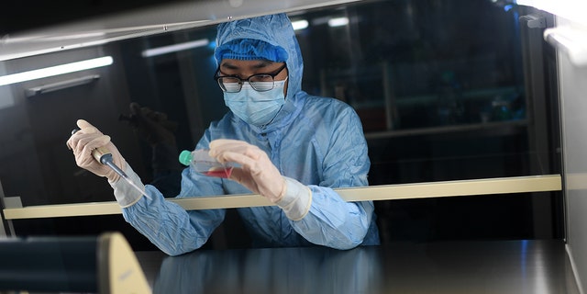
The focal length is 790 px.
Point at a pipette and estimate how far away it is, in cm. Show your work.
Location: (109, 162)
Endpoints: (73, 129), (149, 198)
Size in pixels = √((149 − 73)² + (198 − 129)²) = 103 px
Actual size ≈ 20.2 cm
Depth = focal length × actual size / size in pixels = 790 × 20.2 / 103 = 154.9 cm
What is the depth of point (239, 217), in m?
1.691
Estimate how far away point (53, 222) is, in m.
1.867
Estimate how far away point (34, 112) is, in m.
1.768
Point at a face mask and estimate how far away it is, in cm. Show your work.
Location: (256, 103)
Endpoints: (227, 106), (284, 100)
Size in pixels = √((284 − 227)² + (106 − 100)²) = 57 px
Actual size ≈ 11.4 cm
Depth = focal length × actual size / size in pixels = 790 × 11.4 / 57 = 158.0 cm
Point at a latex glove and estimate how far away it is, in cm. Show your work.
Location: (250, 167)
Endpoints: (215, 140), (283, 194)
Size in pixels = √((283 − 215)² + (194 − 140)²) = 87 px
Actual size ≈ 15.2 cm
Depth = focal length × actual size / size in pixels = 790 × 15.2 / 87 = 138.0 cm
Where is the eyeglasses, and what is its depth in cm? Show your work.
Location: (251, 80)
Endpoints: (216, 82), (282, 70)
Size in pixels = √((282 − 216)² + (82 − 70)²) = 67 px
Actual size ≈ 13.0 cm
Depth = focal length × actual size / size in pixels = 790 × 13.0 / 67 = 153.3 cm
